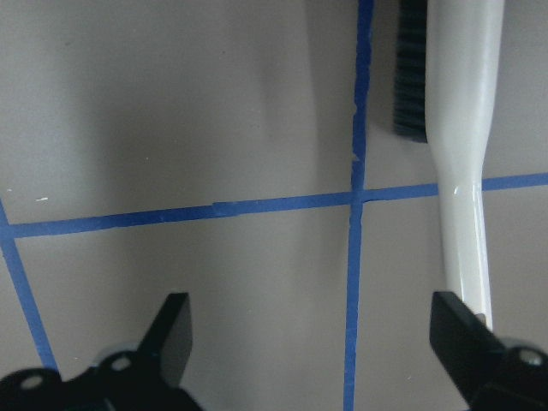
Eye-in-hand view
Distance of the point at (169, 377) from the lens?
107 mm

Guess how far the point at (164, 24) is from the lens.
232 mm

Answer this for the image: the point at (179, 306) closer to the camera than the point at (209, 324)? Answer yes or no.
Yes

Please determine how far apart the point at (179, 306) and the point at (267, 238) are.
168 mm

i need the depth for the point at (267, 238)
294 mm

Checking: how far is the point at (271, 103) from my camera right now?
257 mm

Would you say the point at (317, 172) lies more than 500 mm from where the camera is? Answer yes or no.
No

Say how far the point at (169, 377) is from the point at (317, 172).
194 mm

